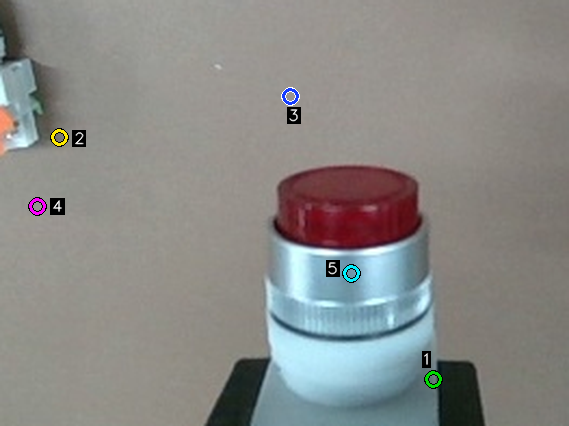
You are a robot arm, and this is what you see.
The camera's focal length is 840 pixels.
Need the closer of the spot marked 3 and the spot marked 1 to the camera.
the spot marked 1
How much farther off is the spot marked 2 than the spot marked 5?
roughly 0.249 meters
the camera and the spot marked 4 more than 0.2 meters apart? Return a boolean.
true
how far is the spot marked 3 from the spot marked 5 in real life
roughly 0.236 meters
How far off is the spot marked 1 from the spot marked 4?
roughly 0.285 meters
